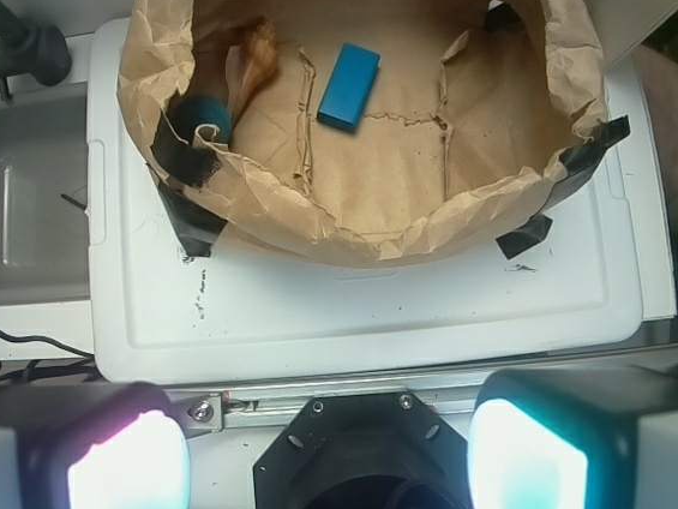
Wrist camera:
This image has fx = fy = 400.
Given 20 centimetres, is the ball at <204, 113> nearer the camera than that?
No
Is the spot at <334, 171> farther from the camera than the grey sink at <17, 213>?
No
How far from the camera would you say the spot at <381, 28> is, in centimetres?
It's roughly 31.1 centimetres from the lens.
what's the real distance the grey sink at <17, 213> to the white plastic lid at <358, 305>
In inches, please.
Close to 13.5 inches.
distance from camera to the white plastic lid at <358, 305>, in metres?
Roughly 0.290 metres.
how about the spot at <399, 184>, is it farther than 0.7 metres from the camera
No
